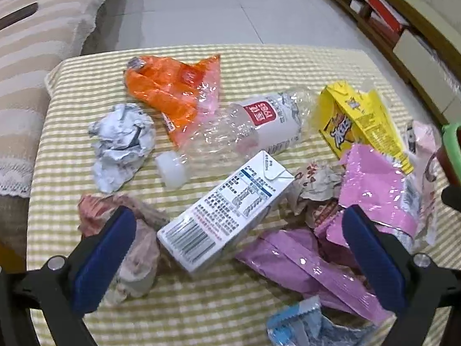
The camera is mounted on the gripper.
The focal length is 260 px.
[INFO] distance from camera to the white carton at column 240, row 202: 18.2 centimeters
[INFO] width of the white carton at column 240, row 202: 3.9 centimeters
